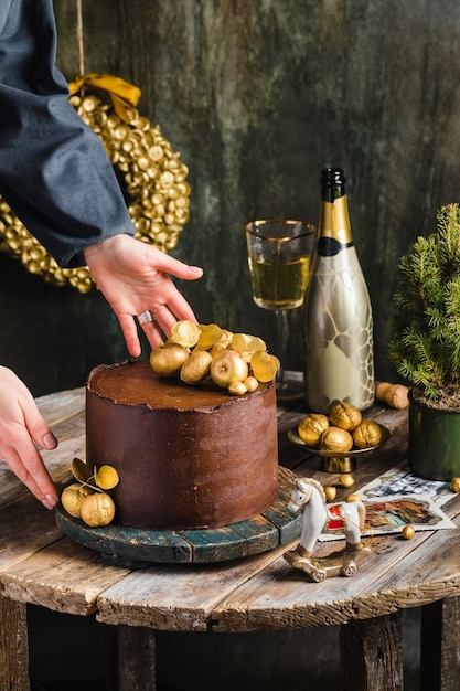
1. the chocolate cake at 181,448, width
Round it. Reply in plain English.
The estimated width of the chocolate cake at 181,448 is 0.2 metres.
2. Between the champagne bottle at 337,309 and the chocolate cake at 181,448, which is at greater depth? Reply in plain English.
Measured from the camera, the farther of the champagne bottle at 337,309 and the chocolate cake at 181,448 is the champagne bottle.
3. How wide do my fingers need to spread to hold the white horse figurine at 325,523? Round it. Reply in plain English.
The true width of the white horse figurine at 325,523 is 0.1 metres.
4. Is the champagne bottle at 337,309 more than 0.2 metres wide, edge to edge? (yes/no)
No.
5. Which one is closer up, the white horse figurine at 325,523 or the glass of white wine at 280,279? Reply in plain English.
Of the white horse figurine at 325,523 and the glass of white wine at 280,279, nearest the camera position is the white horse figurine.
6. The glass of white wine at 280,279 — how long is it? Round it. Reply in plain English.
The physical length of the glass of white wine at 280,279 comes to roughly 0.2 metres.
